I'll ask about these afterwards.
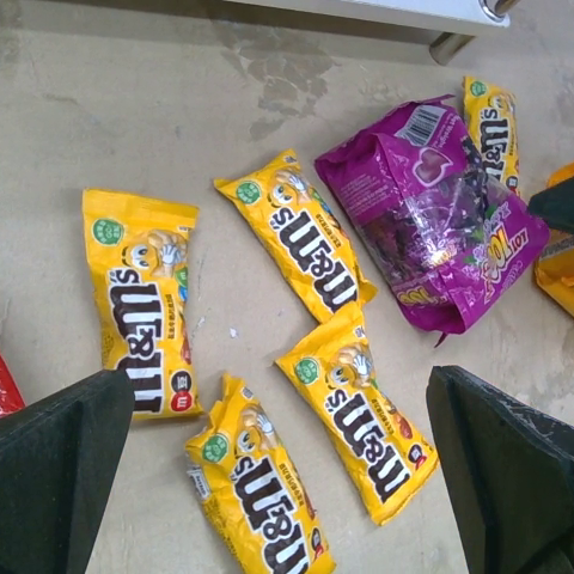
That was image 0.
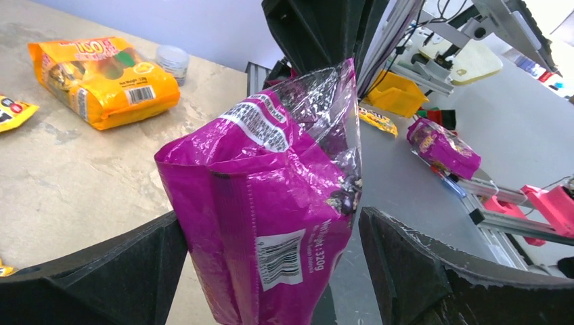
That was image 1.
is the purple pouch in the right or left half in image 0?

right

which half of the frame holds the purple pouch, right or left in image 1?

right

